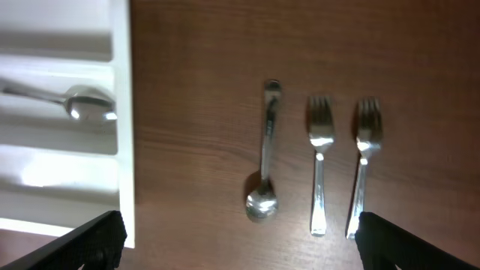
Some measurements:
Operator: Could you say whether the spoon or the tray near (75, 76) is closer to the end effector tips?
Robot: The spoon.
